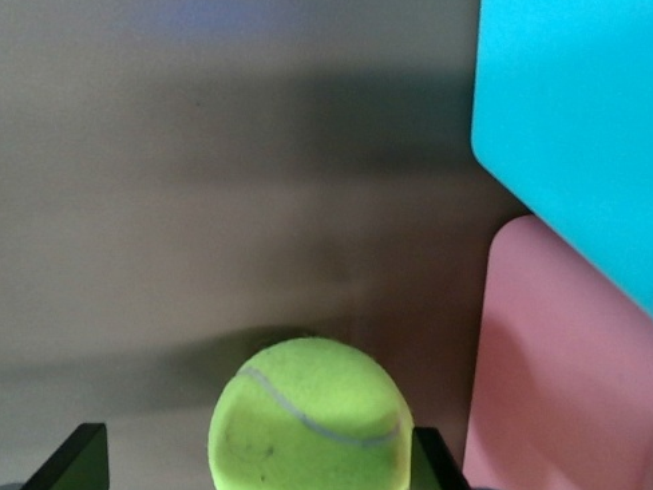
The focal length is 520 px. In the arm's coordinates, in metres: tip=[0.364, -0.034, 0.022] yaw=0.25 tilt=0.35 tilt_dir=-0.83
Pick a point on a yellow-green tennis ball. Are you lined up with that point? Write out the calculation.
Yellow-green tennis ball: pixel (311, 431)
Spot straight below the gripper: (263, 438)
Error right in the image: about 0.013 m
Error up in the image: about 0.014 m
Image right, in the arm's axes = (cos(yaw), sin(yaw)) = (cos(0.25), sin(0.25)) = (0.969, 0.247)
Image up, in the arm's axes = (-sin(yaw), cos(yaw)) = (-0.247, 0.969)
Move = error right * image right + error up * image up = 0.013 * (0.969, 0.247) + 0.014 * (-0.247, 0.969) = (0.009, 0.017) m
Goal = tip + move = (0.364, -0.034) + (0.009, 0.017) = (0.373, -0.017) m
Length of the move = sqrt(0.009^2 + 0.017^2) = 0.019 m
Lined up (within 0.02 m)? 0.019 < 0.02, so yes
